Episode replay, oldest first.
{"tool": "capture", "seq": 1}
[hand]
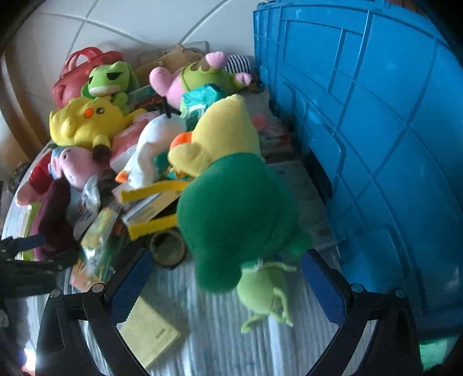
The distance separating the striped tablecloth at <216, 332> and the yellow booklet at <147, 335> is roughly 91 millimeters.
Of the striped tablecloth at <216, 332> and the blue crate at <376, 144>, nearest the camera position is the blue crate.
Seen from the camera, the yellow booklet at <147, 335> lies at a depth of 162 millimeters.
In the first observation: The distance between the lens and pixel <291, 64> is 182 millimeters.
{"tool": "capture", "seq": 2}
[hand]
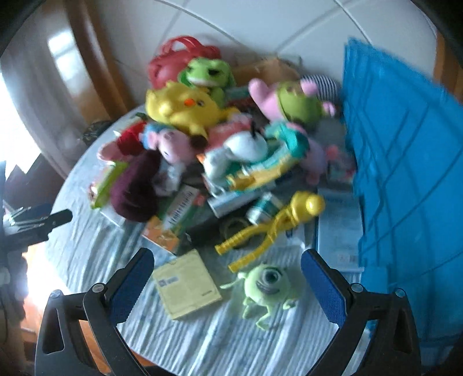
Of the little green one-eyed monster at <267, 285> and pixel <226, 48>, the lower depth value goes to the little green one-eyed monster at <267, 285>.
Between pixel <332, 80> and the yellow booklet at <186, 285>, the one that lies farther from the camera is pixel <332, 80>.
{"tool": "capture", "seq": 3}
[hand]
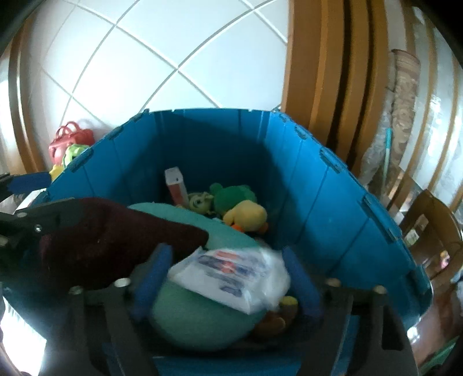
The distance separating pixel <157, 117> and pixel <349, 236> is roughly 556 millimeters.
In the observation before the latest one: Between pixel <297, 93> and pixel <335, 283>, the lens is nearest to pixel <335, 283>.
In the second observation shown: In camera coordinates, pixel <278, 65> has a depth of 445 millimeters.
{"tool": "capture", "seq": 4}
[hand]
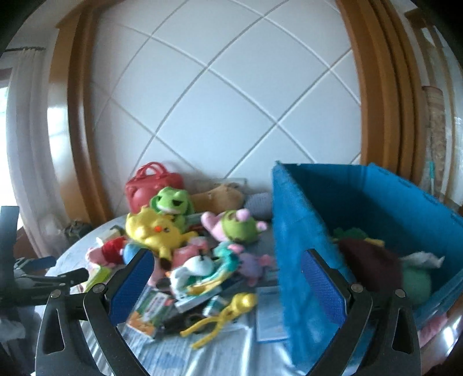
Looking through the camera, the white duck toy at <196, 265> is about 422 millimeters away.
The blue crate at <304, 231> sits 225 millimeters from the camera.
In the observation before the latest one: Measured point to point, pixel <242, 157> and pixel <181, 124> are 221 millimeters apart.
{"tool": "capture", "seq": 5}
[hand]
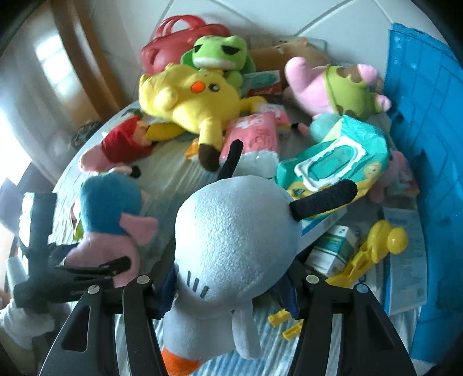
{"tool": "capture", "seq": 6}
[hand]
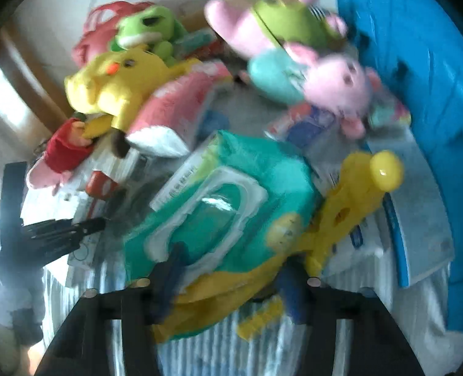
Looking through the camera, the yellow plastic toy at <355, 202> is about 119 millimeters away.
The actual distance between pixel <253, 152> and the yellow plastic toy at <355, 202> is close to 88 millimeters.
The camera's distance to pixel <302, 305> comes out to 65 millimeters.
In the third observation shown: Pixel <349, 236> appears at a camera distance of 169 millimeters.
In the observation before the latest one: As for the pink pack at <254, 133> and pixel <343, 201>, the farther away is the pink pack at <254, 133>.
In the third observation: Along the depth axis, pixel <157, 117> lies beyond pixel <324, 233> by 261 millimeters.
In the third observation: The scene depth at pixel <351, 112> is 554 millimeters.
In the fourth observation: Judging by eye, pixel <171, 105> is 757 millimeters from the camera.
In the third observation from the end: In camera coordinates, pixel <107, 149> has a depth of 867 millimeters.
